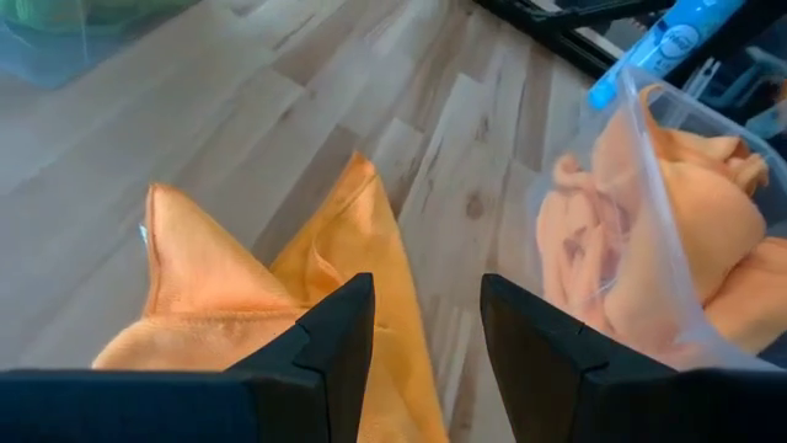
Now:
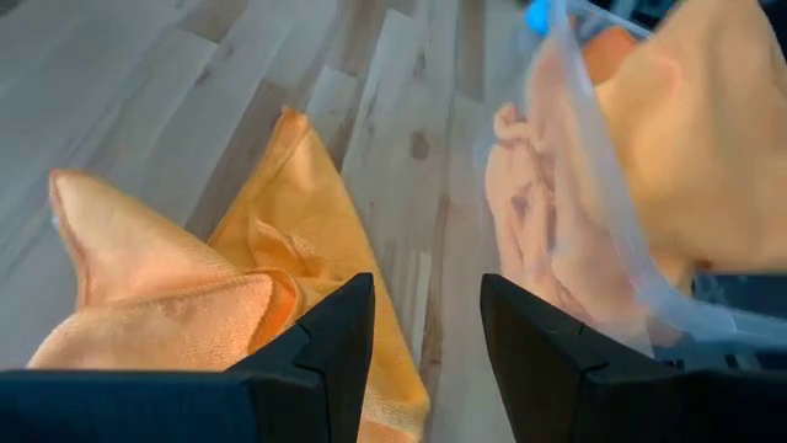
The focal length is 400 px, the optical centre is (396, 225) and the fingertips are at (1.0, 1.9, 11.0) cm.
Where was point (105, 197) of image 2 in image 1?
[192, 214]
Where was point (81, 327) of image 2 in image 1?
[146, 334]
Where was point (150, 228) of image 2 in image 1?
[224, 248]
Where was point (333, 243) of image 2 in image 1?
[383, 288]
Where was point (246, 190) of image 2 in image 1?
[311, 224]
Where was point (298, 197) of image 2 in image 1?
[355, 239]
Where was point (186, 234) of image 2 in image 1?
[252, 259]
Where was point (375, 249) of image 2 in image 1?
[421, 300]
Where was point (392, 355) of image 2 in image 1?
[425, 413]
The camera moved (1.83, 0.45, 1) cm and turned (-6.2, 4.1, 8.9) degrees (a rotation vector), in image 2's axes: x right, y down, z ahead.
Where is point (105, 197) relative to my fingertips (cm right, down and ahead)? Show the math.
In image 1: (192, 214)
Lens distortion: small
With the camera's turn undone = (192, 214) rotated by (6.2, -4.1, -8.9) degrees = (151, 205)
Shift in x = 151 - 105 = 46 px
Pixels from centre = 151 - 396 = -245 px
Depth = (focal length · move right - pixels from centre · move ahead) / shift = (400 · 1.83 - (-245) · 1) / 46 = (732 - (-245)) / 46 = 977 / 46 = 21.2 cm
Right of the camera ≈ -15.7 cm
Down from the camera ≈ -1.5 cm
From the fingertips = (right, down, depth) - fingertips = (-15.7, -1.5, 21.2) - (1.0, 1.9, 11.0) = (-16.7, -3.4, 10.2) cm
Between the fingers? no
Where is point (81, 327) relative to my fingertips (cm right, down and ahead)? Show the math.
In image 1: (146, 334)
Lens distortion: small
With the camera's turn undone = (146, 334) rotated by (6.2, -4.1, -8.9) degrees = (130, 333)
Shift in x = 130 - 81 = 49 px
Pixels from centre = 130 - 396 = -266 px
Depth = (focal length · move right - pixels from centre · move ahead) / shift = (400 · 1.83 - (-266) · 1) / 49 = (732 - (-266)) / 49 = 998 / 49 = 20.4 cm
Right of the camera ≈ -16.3 cm
Down from the camera ≈ 5.3 cm
From the fingertips = (right, down, depth) - fingertips = (-16.3, 5.3, 20.4) - (1.0, 1.9, 11.0) = (-17.3, 3.4, 9.4) cm
Between the fingers? no
